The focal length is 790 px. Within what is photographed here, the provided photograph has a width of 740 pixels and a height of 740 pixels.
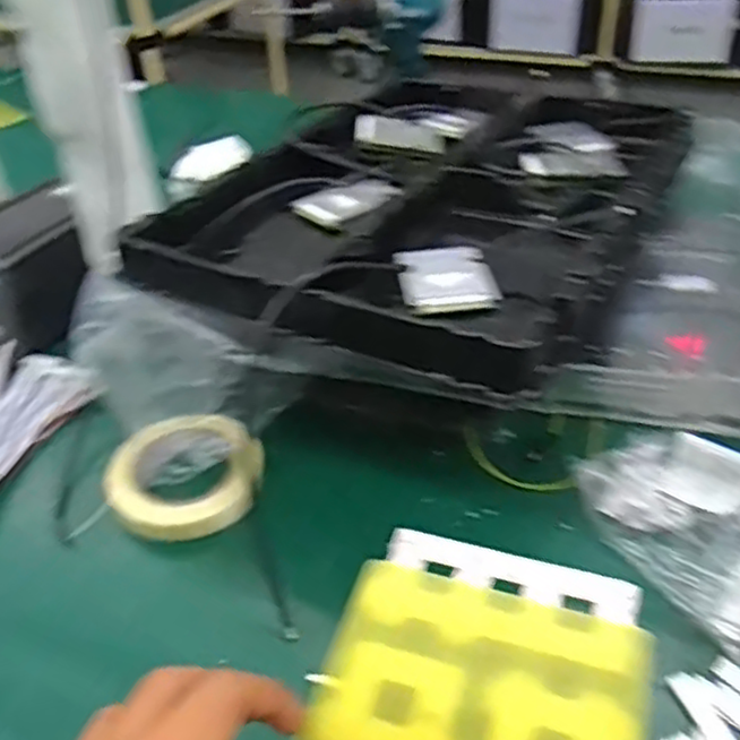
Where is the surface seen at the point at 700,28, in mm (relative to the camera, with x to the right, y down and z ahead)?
(1012, -1043, 2408)

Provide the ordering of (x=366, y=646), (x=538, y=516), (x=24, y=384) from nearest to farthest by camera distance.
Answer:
(x=366, y=646) → (x=538, y=516) → (x=24, y=384)

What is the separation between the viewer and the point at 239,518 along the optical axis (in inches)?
23.53

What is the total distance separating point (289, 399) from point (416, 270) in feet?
0.49

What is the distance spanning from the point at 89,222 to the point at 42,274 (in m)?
0.07

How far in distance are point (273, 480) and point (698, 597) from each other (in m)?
0.32

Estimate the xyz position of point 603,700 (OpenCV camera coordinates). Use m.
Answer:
(0.102, 0.144, 0.343)

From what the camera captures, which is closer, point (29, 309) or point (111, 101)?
point (111, 101)

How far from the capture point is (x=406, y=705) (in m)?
0.34

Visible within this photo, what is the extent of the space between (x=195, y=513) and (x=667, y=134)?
21.51 inches

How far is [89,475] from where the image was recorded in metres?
0.64

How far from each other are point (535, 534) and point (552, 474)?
2.07 inches

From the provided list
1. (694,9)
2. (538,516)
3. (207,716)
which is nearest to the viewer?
(207,716)

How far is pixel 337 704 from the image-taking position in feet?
1.14

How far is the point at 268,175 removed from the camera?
726 millimetres

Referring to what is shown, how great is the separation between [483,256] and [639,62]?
226.3 cm

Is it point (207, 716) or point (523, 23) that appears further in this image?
point (523, 23)

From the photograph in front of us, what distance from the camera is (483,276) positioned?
583 millimetres

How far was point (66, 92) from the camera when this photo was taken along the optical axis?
640mm

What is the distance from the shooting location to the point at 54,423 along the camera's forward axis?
684mm

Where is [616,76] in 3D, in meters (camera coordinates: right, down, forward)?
(0.806, -0.961, 2.579)

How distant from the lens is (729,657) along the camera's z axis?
0.50 meters
